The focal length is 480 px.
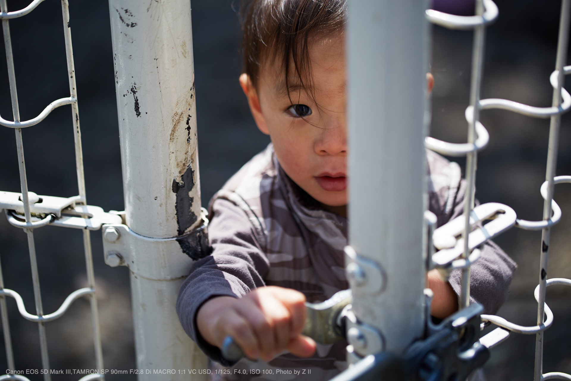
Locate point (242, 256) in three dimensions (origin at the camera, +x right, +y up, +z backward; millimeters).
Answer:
(-68, -105, -771)

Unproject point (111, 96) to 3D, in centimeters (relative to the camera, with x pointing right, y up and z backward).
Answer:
(-102, 55, -285)

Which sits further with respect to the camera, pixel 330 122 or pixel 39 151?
pixel 39 151

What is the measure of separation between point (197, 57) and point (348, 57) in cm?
293

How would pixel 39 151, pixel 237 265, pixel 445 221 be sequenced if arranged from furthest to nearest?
pixel 39 151 → pixel 445 221 → pixel 237 265

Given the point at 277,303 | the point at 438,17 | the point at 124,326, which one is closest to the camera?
the point at 438,17

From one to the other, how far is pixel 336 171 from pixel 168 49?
342mm

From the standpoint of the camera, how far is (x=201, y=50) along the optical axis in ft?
10.3

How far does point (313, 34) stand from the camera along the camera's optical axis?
76 cm

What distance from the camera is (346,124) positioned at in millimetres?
752

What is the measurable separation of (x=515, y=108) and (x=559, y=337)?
140 centimetres

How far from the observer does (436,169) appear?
982 millimetres

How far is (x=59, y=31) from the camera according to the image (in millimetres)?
3123

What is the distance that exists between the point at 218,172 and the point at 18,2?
1.26 m

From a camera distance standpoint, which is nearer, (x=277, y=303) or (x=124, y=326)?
(x=277, y=303)

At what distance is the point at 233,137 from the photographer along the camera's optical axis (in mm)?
2625

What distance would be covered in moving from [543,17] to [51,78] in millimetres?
3246

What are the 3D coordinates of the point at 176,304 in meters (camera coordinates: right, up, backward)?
(-0.14, -0.15, -0.64)

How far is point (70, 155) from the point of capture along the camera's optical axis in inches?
96.0

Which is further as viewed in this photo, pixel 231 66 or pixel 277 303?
pixel 231 66

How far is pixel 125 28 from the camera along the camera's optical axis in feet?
1.86

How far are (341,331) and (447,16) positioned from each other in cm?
29

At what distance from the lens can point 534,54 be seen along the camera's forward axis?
305 cm
